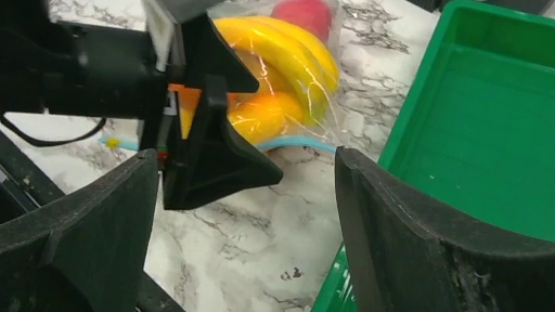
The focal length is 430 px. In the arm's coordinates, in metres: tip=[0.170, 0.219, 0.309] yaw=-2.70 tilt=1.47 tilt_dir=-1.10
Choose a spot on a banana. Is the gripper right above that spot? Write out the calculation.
Banana: pixel (281, 50)
Going straight down, the gripper lands at: (319, 289)
Error right in the picture ≈ -0.014 m
Error up in the picture ≈ 0.204 m
Picture right, in the arm's axes = (cos(yaw), sin(yaw)) = (cos(-2.70), sin(-2.70)) = (-0.904, -0.427)
Picture up, in the arm's axes = (-sin(yaw), cos(yaw)) = (0.427, -0.904)
Move = error right × picture right + error up × picture up = -0.014 × (-0.904, -0.427) + 0.204 × (0.427, -0.904) = (0.100, -0.178) m
Goal = tip + move = (0.170, 0.219) + (0.100, -0.178) = (0.270, 0.041) m
Length of the move = √(0.100² + (-0.178)²) = 0.204 m
Lined up (within 0.02 m)? 0.204 ≥ 0.02, so no
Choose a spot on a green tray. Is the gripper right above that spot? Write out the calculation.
Green tray: pixel (501, 131)
Going straight down, the gripper lands at: (319, 289)
Error right in the picture ≈ 0.194 m
Error up in the picture ≈ 0.154 m
Picture right, in the arm's axes = (cos(yaw), sin(yaw)) = (cos(-2.70), sin(-2.70)) = (-0.904, -0.427)
Picture up, in the arm's axes = (-sin(yaw), cos(yaw)) = (0.427, -0.904)
Move = error right × picture right + error up × picture up = 0.194 × (-0.904, -0.427) + 0.154 × (0.427, -0.904) = (-0.110, -0.222) m
Goal = tip + move = (0.170, 0.219) + (-0.110, -0.222) = (0.060, -0.003) m
Length of the move = √((-0.110)² + (-0.222)²) = 0.248 m
Lined up (within 0.02 m)? 0.248 ≥ 0.02, so no
